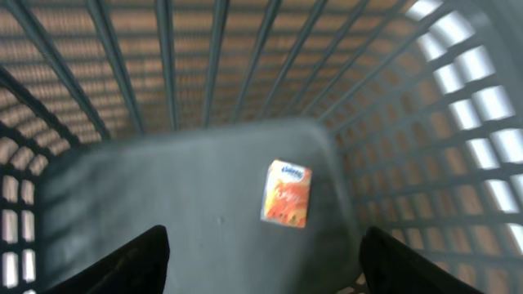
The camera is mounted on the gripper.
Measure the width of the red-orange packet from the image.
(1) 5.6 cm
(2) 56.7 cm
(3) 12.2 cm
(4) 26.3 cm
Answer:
1
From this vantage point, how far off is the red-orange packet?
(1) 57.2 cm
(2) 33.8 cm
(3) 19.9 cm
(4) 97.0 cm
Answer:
2
